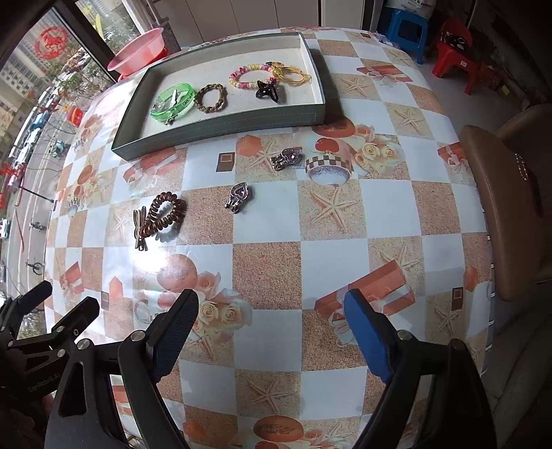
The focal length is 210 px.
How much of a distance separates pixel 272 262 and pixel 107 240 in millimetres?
231

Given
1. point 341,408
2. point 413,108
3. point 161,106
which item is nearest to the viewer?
point 341,408

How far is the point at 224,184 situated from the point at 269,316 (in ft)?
0.47

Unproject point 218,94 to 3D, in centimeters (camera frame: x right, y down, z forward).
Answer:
(-7.4, -20.2, 24.9)

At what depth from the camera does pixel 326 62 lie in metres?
0.25

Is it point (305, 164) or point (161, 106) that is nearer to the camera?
point (305, 164)

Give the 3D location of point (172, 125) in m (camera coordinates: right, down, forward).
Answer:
(-0.139, -0.156, 0.249)

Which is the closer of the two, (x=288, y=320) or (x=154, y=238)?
(x=288, y=320)

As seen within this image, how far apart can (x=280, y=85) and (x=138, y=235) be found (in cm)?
26.9

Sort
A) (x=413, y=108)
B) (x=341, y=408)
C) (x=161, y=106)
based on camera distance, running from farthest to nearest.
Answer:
(x=161, y=106) → (x=413, y=108) → (x=341, y=408)

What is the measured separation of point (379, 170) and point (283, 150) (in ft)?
0.35

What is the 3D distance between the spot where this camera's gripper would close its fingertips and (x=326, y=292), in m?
0.08

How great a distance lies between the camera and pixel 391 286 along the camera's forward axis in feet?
0.59

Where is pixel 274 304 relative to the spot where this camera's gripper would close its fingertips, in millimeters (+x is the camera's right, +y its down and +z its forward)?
(3, 28, 62)

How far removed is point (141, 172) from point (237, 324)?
23.2 centimetres

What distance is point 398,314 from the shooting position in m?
0.17

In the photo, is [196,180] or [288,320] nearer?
[288,320]

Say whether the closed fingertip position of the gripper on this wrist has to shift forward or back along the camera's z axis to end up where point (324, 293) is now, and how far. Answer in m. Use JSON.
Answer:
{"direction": "forward", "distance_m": 0.058}

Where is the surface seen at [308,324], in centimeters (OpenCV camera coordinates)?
(3.5, 8.2, 18.3)

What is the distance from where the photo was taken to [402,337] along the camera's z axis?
69 millimetres

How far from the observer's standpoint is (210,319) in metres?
0.20

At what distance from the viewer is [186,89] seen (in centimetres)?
25.7

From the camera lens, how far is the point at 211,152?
0.767ft

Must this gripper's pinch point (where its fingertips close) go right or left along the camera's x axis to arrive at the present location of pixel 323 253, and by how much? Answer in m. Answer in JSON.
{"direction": "right", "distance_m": 0.049}

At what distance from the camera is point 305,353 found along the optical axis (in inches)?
6.96

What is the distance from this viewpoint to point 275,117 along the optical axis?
0.21m

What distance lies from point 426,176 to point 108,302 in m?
0.43
